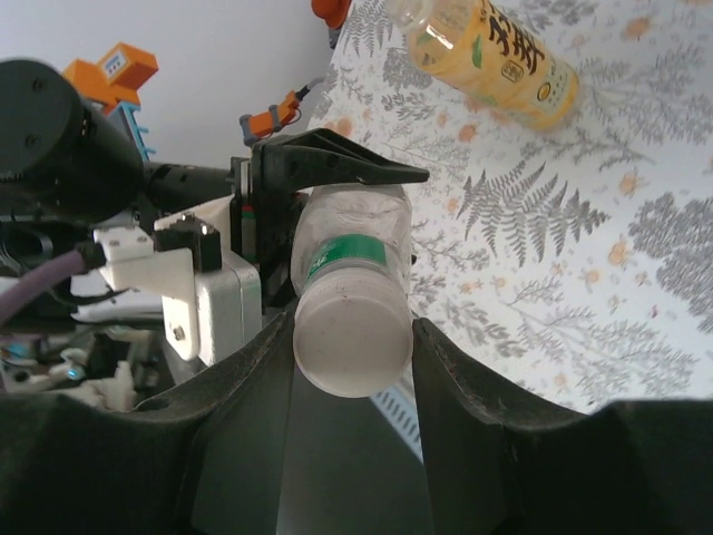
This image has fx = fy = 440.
Tell me the distance between the camera and the point at <328, 195>.
~227mm.
How far does the amber-yellow bottle located at <490, 49> lie from the point of view of this shot?
~305mm.
What's the range from the camera to the point at <540, 284>?
~410mm.
